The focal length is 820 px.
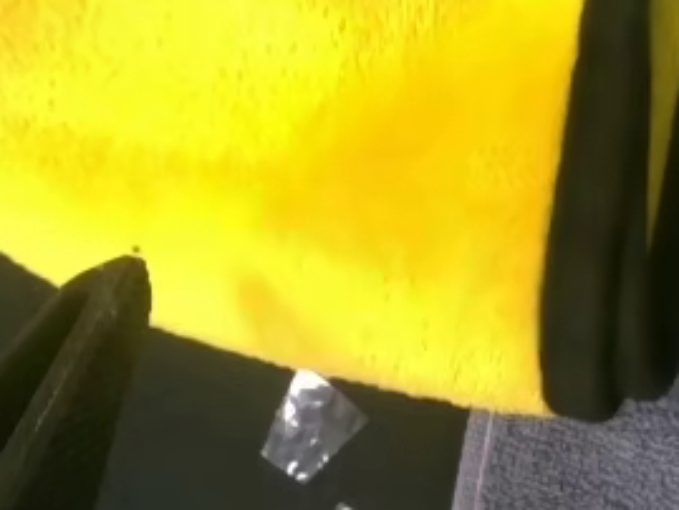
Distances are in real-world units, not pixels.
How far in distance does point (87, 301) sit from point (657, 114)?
3.54 inches

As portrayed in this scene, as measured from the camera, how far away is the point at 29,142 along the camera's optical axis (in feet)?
0.510

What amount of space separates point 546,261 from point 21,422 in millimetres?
77

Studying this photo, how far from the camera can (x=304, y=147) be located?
0.144 metres

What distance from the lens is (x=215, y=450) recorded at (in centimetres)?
20.6

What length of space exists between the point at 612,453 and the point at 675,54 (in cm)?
7.7

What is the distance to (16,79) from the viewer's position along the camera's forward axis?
0.498 feet

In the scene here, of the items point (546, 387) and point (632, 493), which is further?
point (632, 493)

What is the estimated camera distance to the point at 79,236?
155mm

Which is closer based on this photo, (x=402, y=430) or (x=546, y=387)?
(x=546, y=387)

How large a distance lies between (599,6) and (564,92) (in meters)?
0.013

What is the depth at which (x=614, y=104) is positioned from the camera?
121 mm

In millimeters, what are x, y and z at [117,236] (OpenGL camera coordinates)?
(-40, 3, -153)

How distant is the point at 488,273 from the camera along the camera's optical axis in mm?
129

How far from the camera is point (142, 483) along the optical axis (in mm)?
219

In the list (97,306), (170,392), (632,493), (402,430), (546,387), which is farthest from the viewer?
(170,392)

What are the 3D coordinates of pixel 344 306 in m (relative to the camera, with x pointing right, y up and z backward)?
(0.001, -0.009, -0.138)
